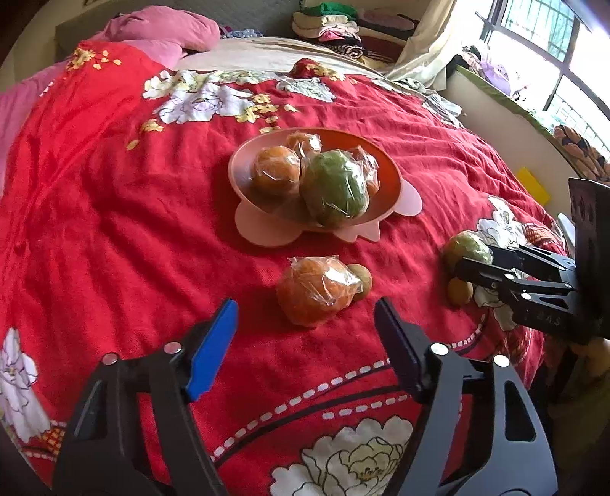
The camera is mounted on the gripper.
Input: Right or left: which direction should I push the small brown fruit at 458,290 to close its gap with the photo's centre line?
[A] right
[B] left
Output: [B] left
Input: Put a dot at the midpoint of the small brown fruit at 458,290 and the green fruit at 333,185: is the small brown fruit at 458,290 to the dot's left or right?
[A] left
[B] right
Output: [B] right
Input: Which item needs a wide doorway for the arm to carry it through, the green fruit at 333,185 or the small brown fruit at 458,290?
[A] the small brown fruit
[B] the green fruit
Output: [B] the green fruit
